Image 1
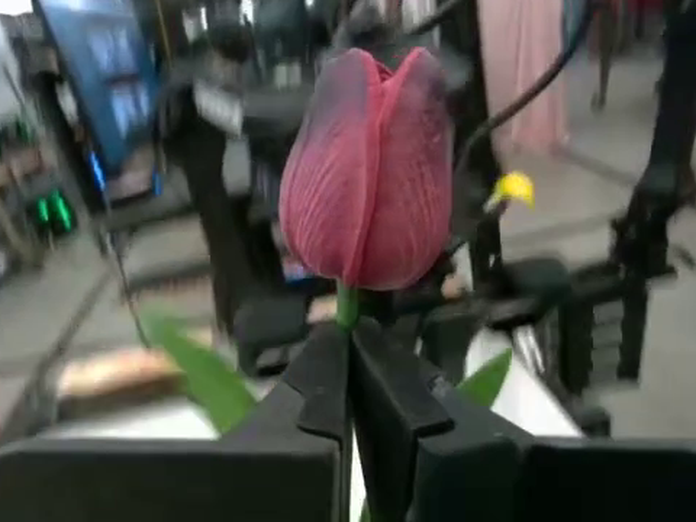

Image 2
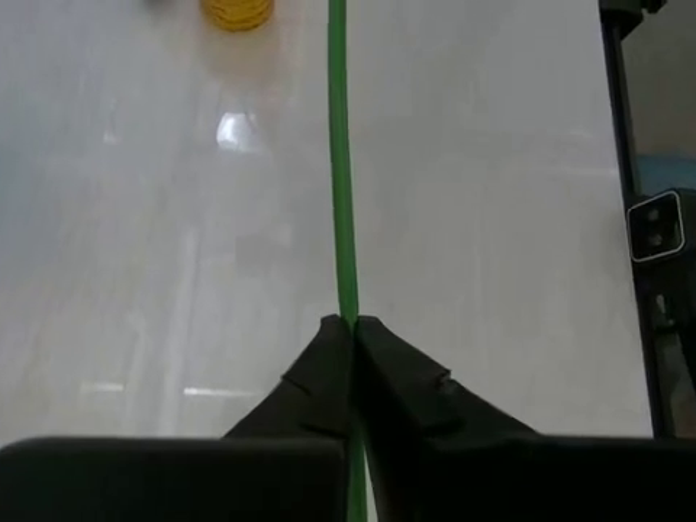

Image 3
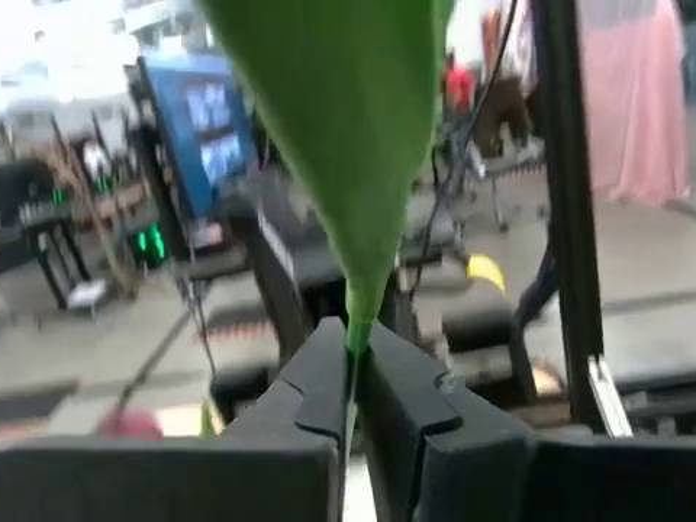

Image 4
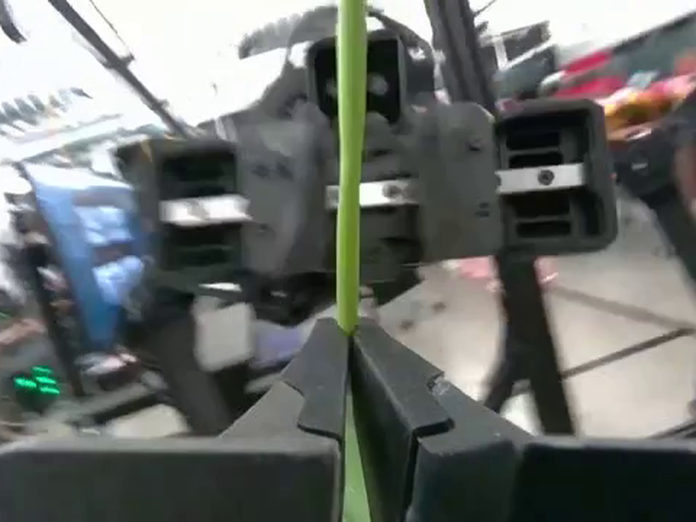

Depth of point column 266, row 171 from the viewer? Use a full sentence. Measured from the camera, point column 266, row 171 is 0.18 m away.
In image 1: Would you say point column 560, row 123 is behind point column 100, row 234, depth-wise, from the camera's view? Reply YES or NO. YES.
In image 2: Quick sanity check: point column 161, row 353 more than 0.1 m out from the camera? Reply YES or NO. YES.
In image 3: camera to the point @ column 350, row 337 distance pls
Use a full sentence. In camera coordinates, the point @ column 350, row 337 has a depth of 0.09 m.
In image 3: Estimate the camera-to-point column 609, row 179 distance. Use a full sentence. In camera coordinates, point column 609, row 179 has a depth of 3.88 m.
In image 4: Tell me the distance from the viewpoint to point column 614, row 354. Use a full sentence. Point column 614, row 354 sits 2.69 m from the camera.
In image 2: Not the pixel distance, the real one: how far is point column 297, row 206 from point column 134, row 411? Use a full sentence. The distance from point column 297, row 206 to point column 134, row 411 is 0.18 m.
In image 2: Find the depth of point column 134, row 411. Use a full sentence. Looking through the camera, point column 134, row 411 is about 0.29 m away.
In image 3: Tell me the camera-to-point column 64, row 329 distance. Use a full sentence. The camera is separated from point column 64, row 329 by 4.05 m.
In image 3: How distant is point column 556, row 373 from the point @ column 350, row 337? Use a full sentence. The segment joining the point @ column 350, row 337 and point column 556, row 373 has a length of 0.75 m.
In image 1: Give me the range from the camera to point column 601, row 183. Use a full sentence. The camera is separated from point column 601, row 183 by 3.26 m.
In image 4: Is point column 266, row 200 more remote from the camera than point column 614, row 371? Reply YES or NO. NO.
